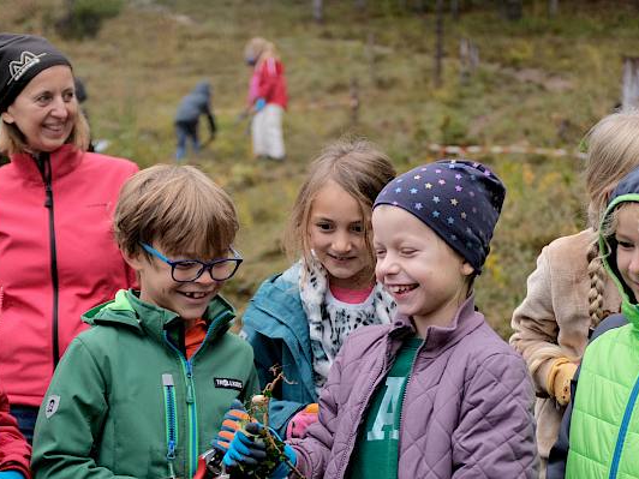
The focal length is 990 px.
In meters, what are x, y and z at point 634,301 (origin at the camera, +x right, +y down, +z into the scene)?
(0.83, 0.16, 2.68)

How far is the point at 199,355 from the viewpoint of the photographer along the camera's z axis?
2858 mm

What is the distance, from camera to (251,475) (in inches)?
99.3

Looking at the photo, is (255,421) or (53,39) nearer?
(255,421)

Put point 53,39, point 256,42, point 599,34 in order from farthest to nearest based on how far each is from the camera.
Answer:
point 53,39, point 599,34, point 256,42

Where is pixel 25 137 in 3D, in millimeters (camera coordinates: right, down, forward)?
(-1105, -385, 3679)

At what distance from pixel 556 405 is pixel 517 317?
0.33 meters

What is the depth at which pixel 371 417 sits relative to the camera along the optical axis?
2.66m

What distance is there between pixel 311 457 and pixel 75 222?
1.40 meters

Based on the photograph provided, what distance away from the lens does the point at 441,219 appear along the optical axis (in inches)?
103

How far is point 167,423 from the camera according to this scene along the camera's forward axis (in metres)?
2.76

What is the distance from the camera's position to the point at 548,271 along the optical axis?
337 cm

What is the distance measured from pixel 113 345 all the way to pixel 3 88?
54.7 inches

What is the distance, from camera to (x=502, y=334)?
6.97 meters

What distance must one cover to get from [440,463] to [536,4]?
3015 centimetres

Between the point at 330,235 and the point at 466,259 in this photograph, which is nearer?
the point at 466,259

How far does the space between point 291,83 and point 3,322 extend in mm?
19941

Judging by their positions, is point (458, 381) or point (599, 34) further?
point (599, 34)

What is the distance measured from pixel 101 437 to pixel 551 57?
21325 millimetres

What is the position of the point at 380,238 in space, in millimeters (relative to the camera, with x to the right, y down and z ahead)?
(161, -3, 2676)

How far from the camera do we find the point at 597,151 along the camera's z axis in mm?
3320

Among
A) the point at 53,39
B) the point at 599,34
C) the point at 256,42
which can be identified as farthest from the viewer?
the point at 53,39

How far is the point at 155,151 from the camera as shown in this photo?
1613cm
